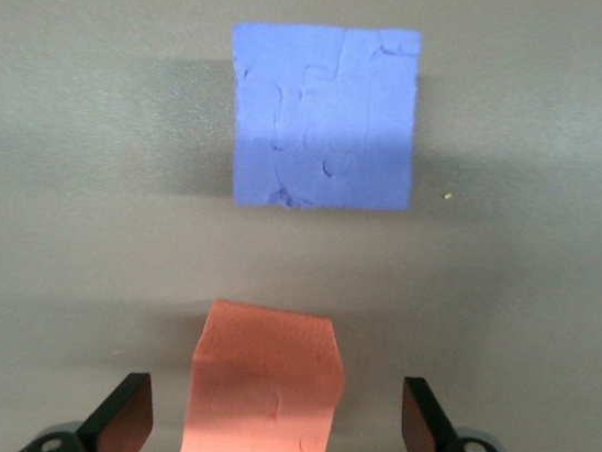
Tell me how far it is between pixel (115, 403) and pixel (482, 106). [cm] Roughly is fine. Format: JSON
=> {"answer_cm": 20}
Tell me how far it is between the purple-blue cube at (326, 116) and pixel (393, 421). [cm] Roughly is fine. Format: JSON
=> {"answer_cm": 18}
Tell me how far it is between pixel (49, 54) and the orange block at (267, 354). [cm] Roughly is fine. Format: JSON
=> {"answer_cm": 16}
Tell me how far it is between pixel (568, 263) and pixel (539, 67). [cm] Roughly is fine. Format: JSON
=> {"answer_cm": 10}
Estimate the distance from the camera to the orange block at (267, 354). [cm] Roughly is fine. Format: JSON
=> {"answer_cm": 17}
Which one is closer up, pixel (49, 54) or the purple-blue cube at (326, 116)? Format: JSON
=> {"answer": "purple-blue cube at (326, 116)"}
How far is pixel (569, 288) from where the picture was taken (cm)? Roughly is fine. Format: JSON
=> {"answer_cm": 22}
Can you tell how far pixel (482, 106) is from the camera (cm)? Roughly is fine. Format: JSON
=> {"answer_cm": 20}
